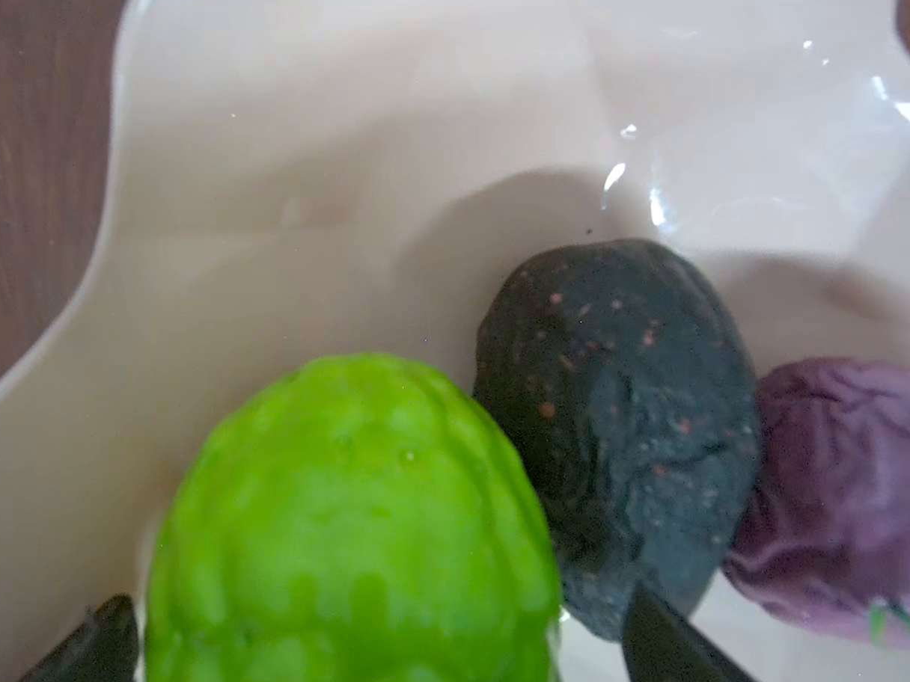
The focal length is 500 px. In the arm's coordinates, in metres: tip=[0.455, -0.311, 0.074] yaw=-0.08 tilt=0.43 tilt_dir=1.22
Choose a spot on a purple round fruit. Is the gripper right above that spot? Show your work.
Purple round fruit: pixel (898, 515)
Spot straight below the gripper: (381, 616)
Offset right in the picture ≈ 0.102 m
Offset up in the picture ≈ 0.014 m
Picture right, in the arm's axes = (cos(yaw), sin(yaw)) = (cos(-0.08), sin(-0.08)) = (0.997, -0.080)
Picture up, in the arm's axes = (-sin(yaw), cos(yaw)) = (0.080, 0.997)
Move = offset right · picture right + offset up · picture up = 0.102 · (0.997, -0.080) + 0.014 · (0.080, 0.997) = (0.103, 0.006) m
Target = tip + move = (0.455, -0.311) + (0.103, 0.006) = (0.558, -0.305) m
Length of the move = √(0.103² + 0.006²) = 0.103 m
Lined up (within 0.02 m)? 0.103 ≥ 0.02, so no
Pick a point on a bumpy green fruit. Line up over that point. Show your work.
Bumpy green fruit: pixel (354, 523)
Spot straight below the gripper: (381, 616)
Offset right in the picture ≈ -0.006 m
Offset up in the picture ≈ 0.024 m
Picture right, in the arm's axes = (cos(yaw), sin(yaw)) = (cos(-0.08), sin(-0.08)) = (0.997, -0.080)
Picture up, in the arm's axes = (-sin(yaw), cos(yaw)) = (0.080, 0.997)
Move = offset right · picture right + offset up · picture up = -0.006 · (0.997, -0.080) + 0.024 · (0.080, 0.997) = (-0.004, 0.024) m
Target = tip + move = (0.455, -0.311) + (-0.004, 0.024) = (0.451, -0.287) m
Length of the move = √((-0.004)² + 0.024²) = 0.024 m
Lined up before moving (within 0.02 m)? 0.024 ≥ 0.02, so no
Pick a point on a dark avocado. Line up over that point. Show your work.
Dark avocado: pixel (617, 422)
Spot straight below the gripper: (381, 616)
Offset right in the picture ≈ 0.047 m
Offset up in the picture ≈ 0.032 m
Picture right, in the arm's axes = (cos(yaw), sin(yaw)) = (cos(-0.08), sin(-0.08)) = (0.997, -0.080)
Picture up, in the arm's axes = (-sin(yaw), cos(yaw)) = (0.080, 0.997)
Move = offset right · picture right + offset up · picture up = 0.047 · (0.997, -0.080) + 0.032 · (0.080, 0.997) = (0.049, 0.028) m
Target = tip + move = (0.455, -0.311) + (0.049, 0.028) = (0.504, -0.283) m
Length of the move = √(0.049² + 0.028²) = 0.056 m
Lined up before moving (within 0.02 m)? 0.056 ≥ 0.02, so no
